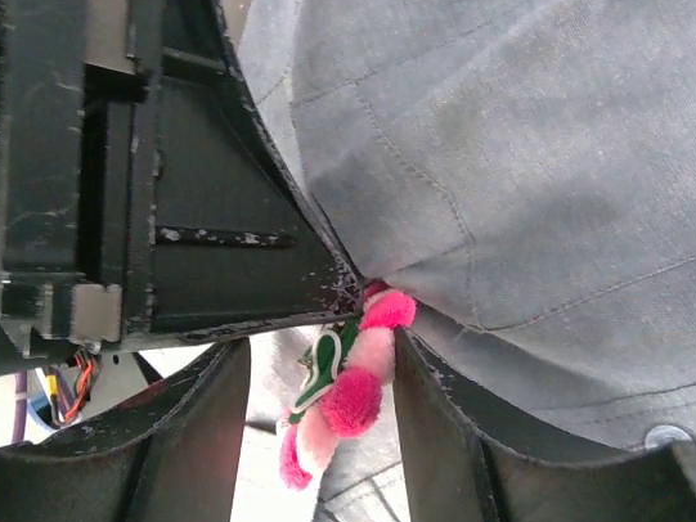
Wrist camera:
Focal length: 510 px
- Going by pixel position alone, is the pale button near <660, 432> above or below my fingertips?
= below
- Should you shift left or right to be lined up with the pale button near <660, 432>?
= right
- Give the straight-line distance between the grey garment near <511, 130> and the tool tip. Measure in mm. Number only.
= 82
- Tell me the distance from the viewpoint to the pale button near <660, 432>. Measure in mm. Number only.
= 141
